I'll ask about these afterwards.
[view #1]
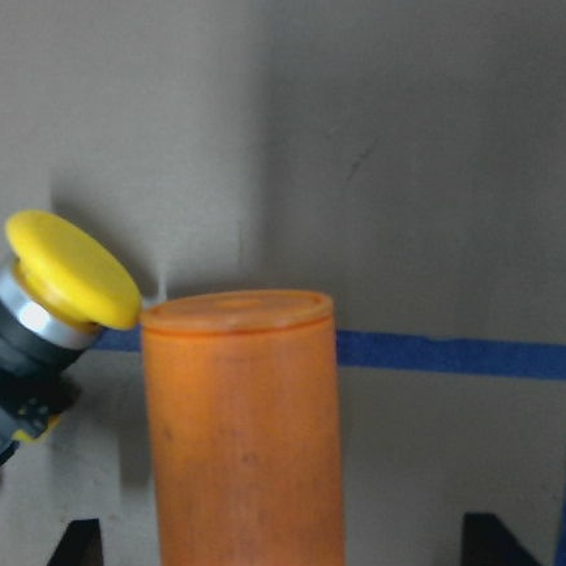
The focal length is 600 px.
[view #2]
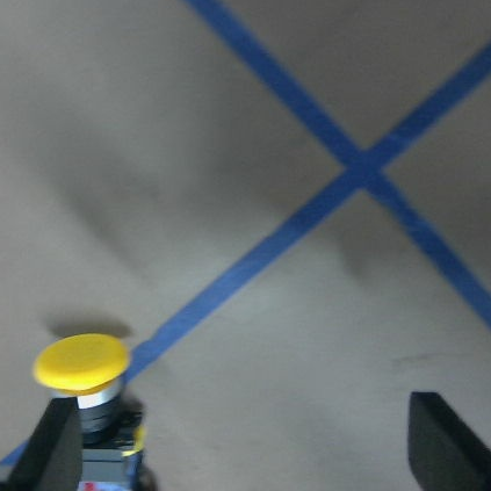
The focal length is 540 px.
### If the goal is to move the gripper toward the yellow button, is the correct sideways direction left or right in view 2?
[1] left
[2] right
1

